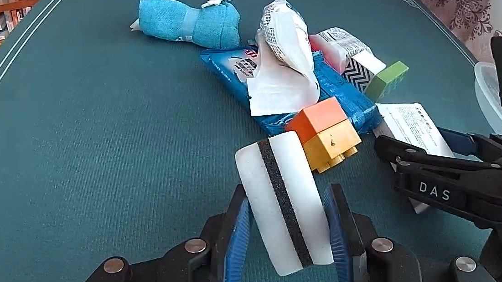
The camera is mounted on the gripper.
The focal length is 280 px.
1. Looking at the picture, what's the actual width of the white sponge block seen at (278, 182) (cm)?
2.8 centimeters
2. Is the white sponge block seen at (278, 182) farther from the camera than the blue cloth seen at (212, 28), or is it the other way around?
the blue cloth
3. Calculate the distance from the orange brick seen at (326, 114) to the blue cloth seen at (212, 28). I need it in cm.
13.7 centimeters
